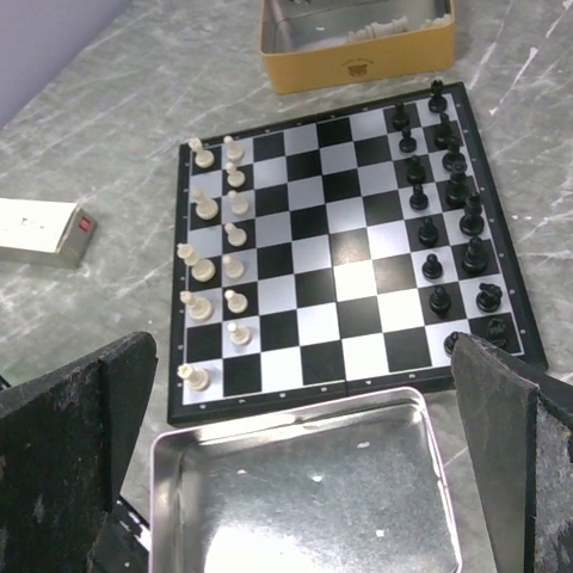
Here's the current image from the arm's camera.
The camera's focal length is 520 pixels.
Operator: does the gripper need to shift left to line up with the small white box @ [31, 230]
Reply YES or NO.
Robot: YES
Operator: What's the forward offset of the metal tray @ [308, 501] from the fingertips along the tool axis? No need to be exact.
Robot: 4 centimeters
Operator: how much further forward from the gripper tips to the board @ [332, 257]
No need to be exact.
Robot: 21 centimeters
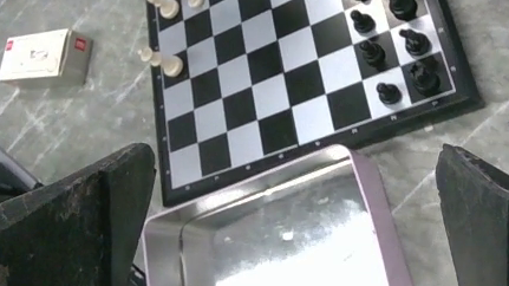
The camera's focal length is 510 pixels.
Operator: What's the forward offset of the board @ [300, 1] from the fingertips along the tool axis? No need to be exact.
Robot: 26 centimeters
